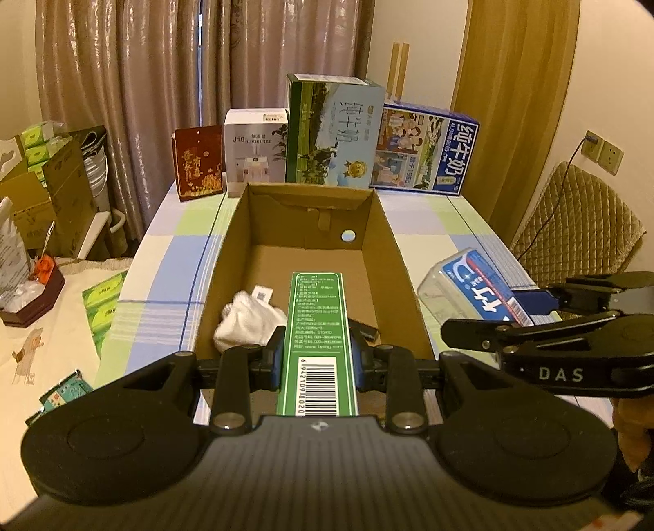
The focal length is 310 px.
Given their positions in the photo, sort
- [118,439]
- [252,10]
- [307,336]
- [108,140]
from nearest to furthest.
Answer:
[118,439] → [307,336] → [252,10] → [108,140]

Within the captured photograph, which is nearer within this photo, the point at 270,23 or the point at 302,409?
the point at 302,409

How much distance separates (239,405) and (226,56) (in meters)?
1.532

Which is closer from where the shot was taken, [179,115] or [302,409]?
[302,409]

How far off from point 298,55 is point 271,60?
13.4cm

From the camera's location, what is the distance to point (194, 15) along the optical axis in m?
0.977

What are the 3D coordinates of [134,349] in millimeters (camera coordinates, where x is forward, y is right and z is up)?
(356, -257, -126)

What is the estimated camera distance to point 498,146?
2.703ft

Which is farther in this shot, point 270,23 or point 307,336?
point 270,23

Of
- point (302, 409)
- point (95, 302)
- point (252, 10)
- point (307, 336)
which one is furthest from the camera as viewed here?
point (252, 10)

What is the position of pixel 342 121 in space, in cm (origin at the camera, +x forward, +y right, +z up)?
(60.0, 4.9, 29.2)

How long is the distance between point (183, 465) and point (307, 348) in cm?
8.1

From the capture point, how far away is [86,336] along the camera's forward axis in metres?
0.620

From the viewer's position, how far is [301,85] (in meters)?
0.533

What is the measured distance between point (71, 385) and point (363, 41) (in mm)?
1758

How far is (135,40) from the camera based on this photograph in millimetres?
977

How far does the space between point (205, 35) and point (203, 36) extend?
1.4 cm

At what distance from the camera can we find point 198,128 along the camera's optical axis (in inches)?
22.11

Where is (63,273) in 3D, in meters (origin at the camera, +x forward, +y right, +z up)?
(0.781, -0.884, -0.050)

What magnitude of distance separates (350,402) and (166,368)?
0.206 feet

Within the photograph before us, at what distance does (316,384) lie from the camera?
10.6 cm

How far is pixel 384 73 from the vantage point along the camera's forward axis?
3.627 feet

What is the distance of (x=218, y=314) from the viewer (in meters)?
0.316
